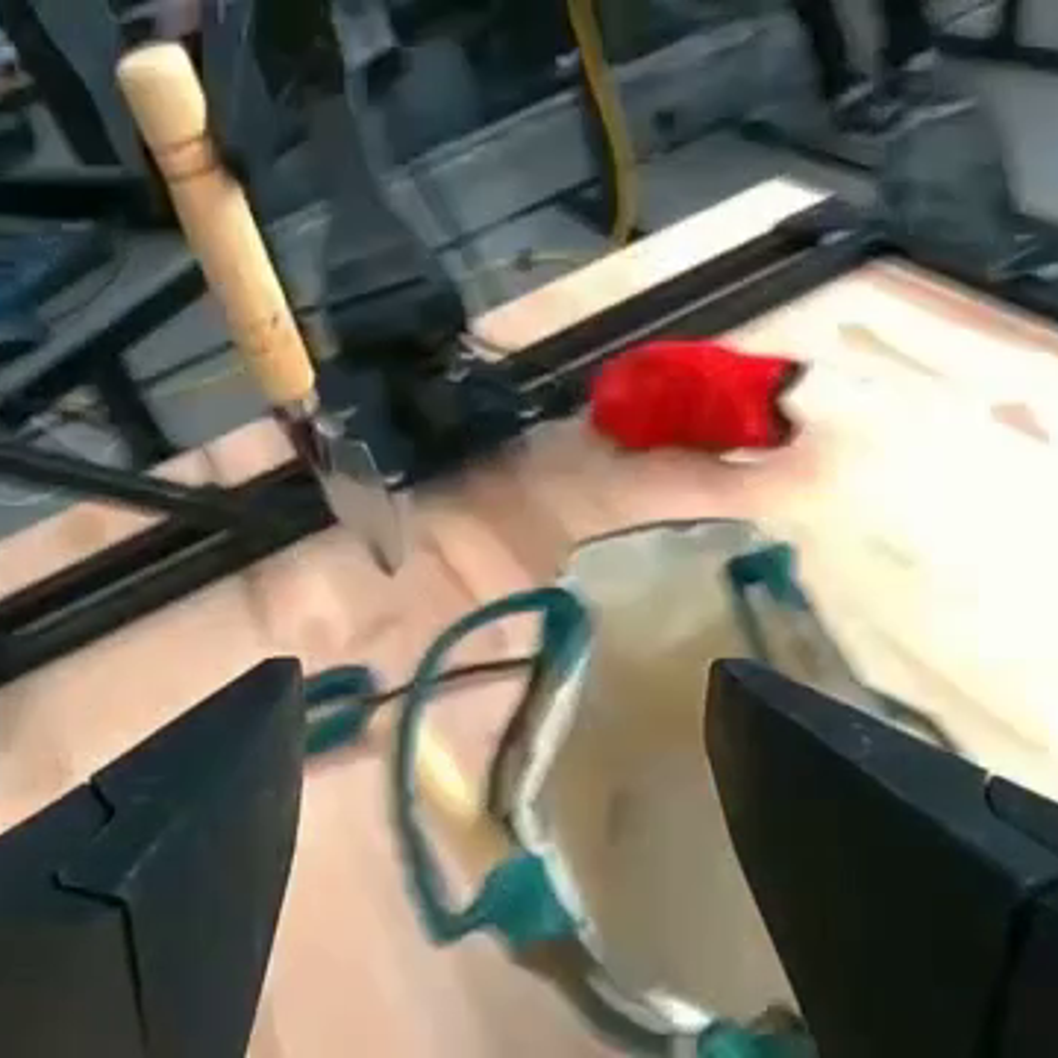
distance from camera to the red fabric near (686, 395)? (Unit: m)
0.588 meters
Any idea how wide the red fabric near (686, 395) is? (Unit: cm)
6.6 centimeters
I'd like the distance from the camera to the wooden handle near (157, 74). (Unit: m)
0.214 meters
